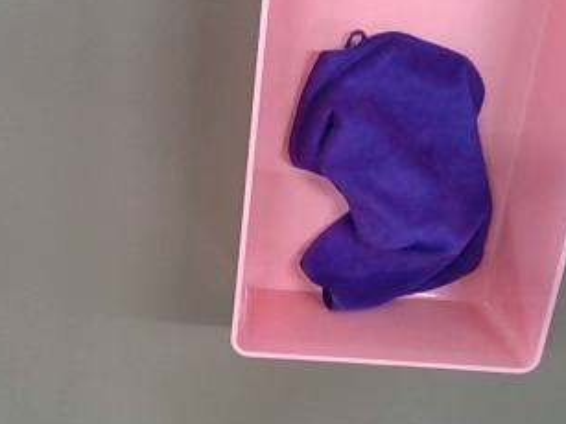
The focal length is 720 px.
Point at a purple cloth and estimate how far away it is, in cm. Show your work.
Position in the image: (399, 170)
Edge pixels: (380, 34), (398, 297)
Size in pixels = √((398 − 380)² + (297 − 34)²) = 264 px
Physical size ≈ 22.5 cm
Depth = focal length × physical size ÷ size in pixels = 720 × 22.5 ÷ 264 = 61.4 cm
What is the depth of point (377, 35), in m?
0.569
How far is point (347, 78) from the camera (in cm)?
56.7
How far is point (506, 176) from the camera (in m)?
0.612
